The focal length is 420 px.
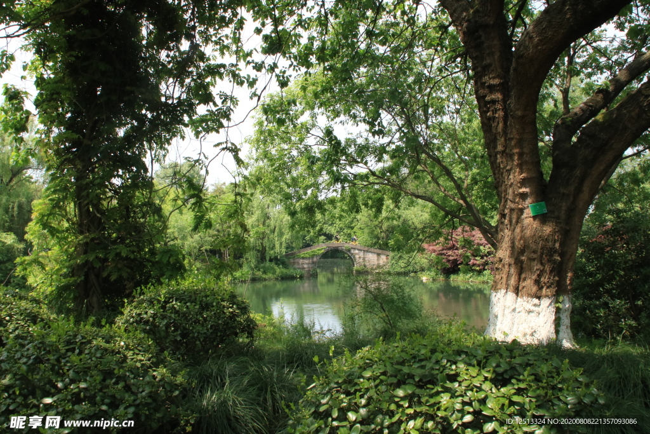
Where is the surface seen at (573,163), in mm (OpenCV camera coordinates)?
(2194, -471, 3684)

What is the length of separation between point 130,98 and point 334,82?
2.99 metres

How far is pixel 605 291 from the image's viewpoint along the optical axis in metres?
5.66

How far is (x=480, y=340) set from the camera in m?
2.30

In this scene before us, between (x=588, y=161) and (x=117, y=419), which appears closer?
(x=117, y=419)

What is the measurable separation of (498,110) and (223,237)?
3.18 m

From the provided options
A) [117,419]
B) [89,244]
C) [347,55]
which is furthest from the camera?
[347,55]

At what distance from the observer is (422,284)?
18.8m

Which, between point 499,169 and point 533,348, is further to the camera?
point 499,169

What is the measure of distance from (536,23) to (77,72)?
5095 millimetres

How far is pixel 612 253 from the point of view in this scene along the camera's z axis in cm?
555

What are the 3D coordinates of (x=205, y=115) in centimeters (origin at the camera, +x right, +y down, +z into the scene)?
(-128, -108, 445)

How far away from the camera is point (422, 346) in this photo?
84.4 inches

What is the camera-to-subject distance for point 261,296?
18266 mm

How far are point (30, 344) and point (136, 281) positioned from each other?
3265 mm

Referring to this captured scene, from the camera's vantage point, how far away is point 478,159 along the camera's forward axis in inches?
299

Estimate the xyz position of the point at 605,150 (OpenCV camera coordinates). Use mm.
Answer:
(2398, -569, 3562)

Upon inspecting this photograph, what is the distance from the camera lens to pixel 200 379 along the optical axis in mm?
3416

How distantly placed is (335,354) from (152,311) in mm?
1836

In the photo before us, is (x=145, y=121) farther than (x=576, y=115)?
Yes

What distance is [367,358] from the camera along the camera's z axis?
215 centimetres

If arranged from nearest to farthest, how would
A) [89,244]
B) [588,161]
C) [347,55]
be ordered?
[588,161]
[89,244]
[347,55]

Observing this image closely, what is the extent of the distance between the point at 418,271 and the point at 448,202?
8.75 metres
